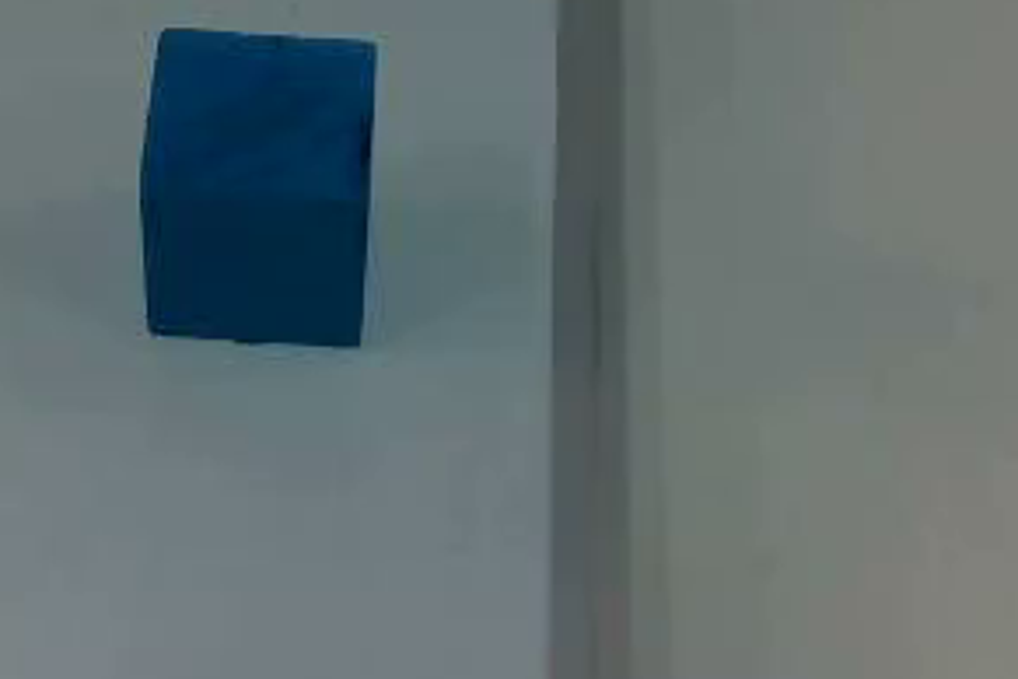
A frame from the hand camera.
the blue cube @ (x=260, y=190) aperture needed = 5 cm.
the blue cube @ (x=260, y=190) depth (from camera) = 44 cm.
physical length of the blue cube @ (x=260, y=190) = 7 cm.
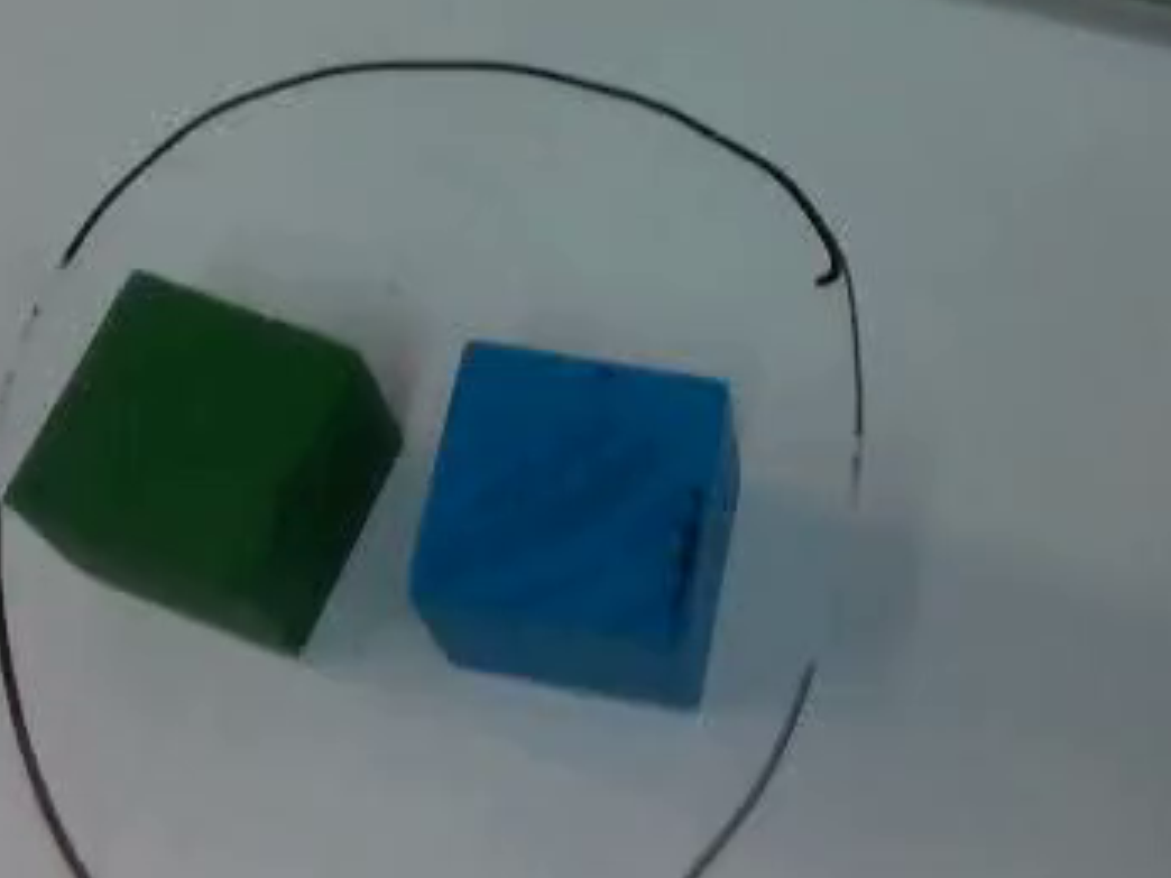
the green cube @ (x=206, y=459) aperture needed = 6 cm.
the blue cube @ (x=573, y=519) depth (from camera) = 35 cm.
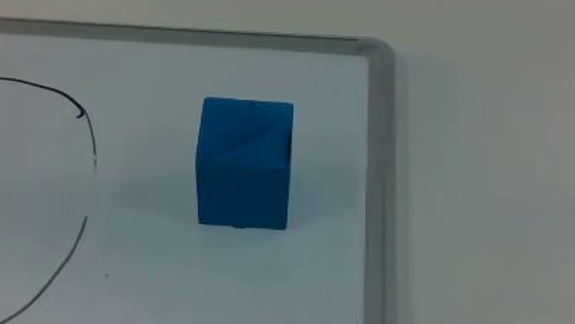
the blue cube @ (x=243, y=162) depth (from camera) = 44 cm.
